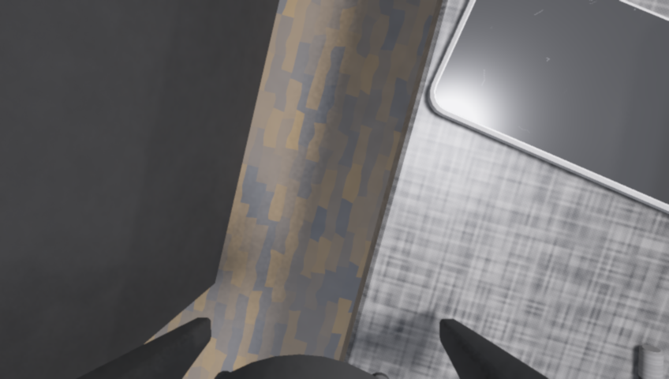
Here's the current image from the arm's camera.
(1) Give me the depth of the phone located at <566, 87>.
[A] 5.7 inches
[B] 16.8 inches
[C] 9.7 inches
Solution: [A] 5.7 inches
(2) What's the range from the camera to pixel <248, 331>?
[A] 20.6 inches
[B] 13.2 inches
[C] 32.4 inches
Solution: [C] 32.4 inches
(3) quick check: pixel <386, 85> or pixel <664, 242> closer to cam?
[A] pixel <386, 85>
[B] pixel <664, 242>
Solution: [B] pixel <664, 242>
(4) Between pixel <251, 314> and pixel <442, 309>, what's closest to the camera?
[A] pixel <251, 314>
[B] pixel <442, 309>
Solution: [B] pixel <442, 309>
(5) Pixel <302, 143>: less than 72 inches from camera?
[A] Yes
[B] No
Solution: [A] Yes
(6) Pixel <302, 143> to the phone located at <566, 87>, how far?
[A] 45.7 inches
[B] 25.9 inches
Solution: [B] 25.9 inches
